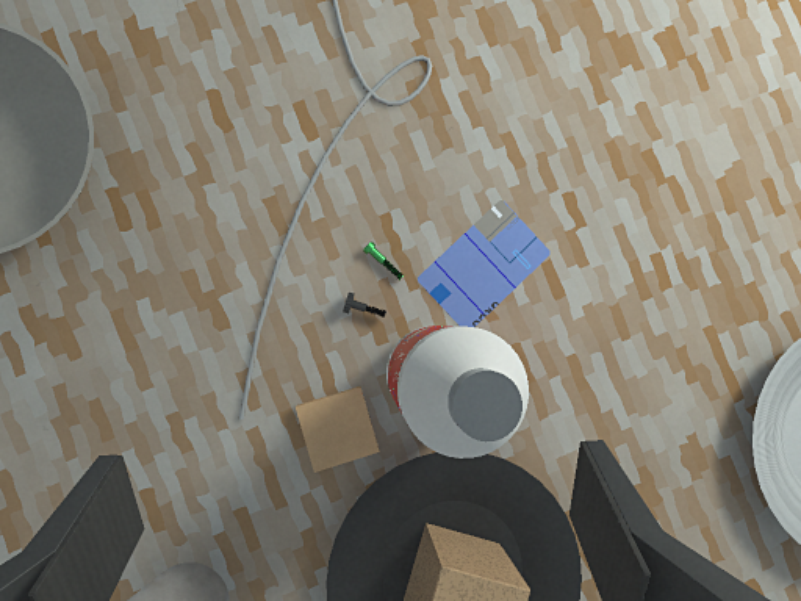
How far left or right should I steer the arm to line up with the plate seen at (457, 506) in metres? right: 0.054
from the fingertips, is the bolt seen at (382, 260) under 0.1 metres away nope
Would a 0.1 metres advance of the TCP along its approach vector fall short of the card seen at (484, 265)? yep
I need the distance from the fingertips to the bolt seen at (360, 305). I need it in metres. Digits only. 0.253
Relative to my fingertips, how far to the side is the tile seen at (337, 429) in metres? left: 0.028
